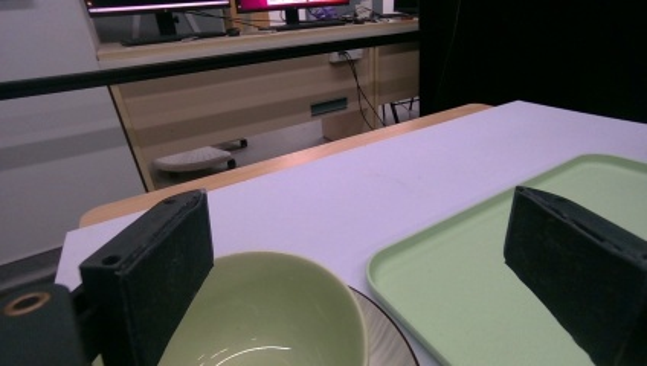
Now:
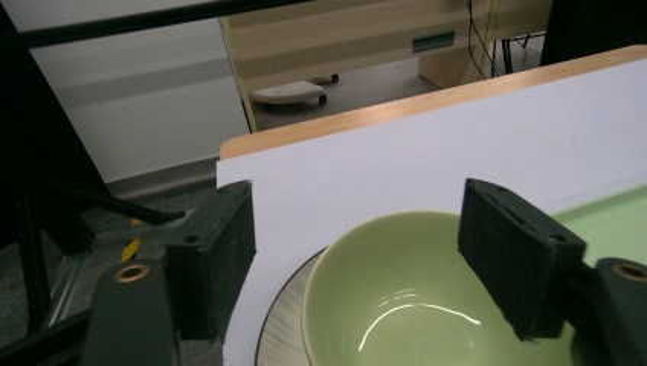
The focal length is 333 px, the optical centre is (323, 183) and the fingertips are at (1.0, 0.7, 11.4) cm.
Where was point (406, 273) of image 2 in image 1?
[242, 320]
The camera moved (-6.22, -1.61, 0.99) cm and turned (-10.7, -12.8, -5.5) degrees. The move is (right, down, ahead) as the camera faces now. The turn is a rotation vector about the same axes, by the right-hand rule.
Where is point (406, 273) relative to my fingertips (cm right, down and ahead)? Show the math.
Match in image 1: (242, 320)
Lens distortion: small
Without the rotation = (242, 320) rotated by (10.7, 12.8, 5.5) degrees = (311, 245)
Shift in x = 311 - 406 = -95 px
Pixels from centre = 311 - 323 = -12 px
Depth = (focal length · move right - pixels from centre · move ahead) / shift = (333 · (-6.22) - (-12) · 0.99) / (-95) = (-2071.26 - (-11.88)) / (-95) = -2059.38 / (-95) = 21.7 cm
Right of the camera = (x - centre x) · depth / focal length = (406 - 323) · 21.7 / 333 = 5.4 cm
Down from the camera = (y - centre y) · depth / focal length = (273 - 183) · 21.7 / 333 = 5.9 cm
Offset = (right, down, depth) - fingertips = (5.4, 5.9, 21.7) - (1.0, 0.7, 11.4) = (4.4, 5.2, 10.3) cm
Between the fingers? no
